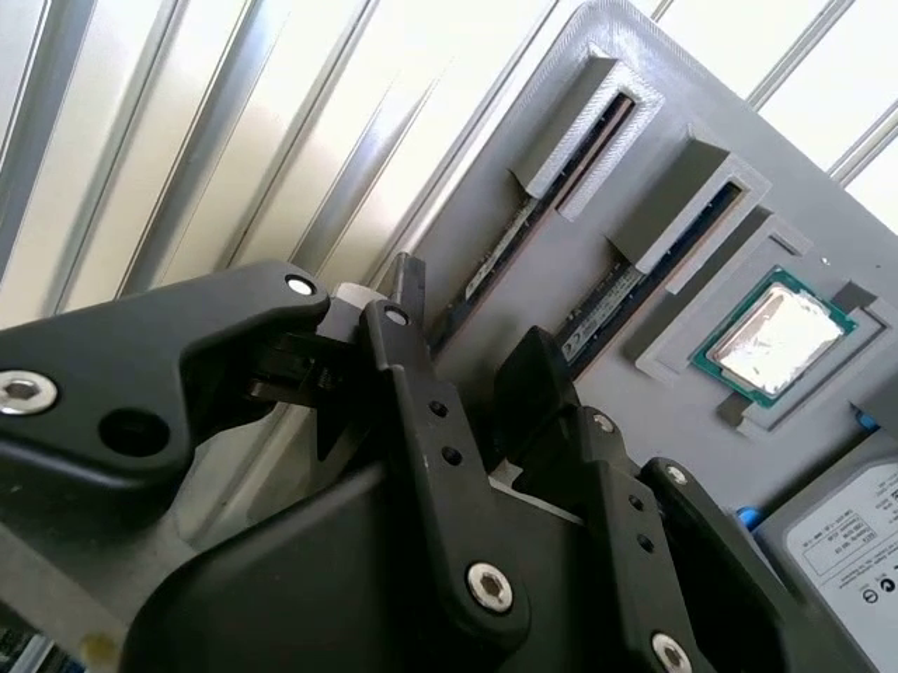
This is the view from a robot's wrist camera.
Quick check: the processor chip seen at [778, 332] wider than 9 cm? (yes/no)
no
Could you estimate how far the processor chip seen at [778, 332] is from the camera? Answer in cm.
~16.6 cm
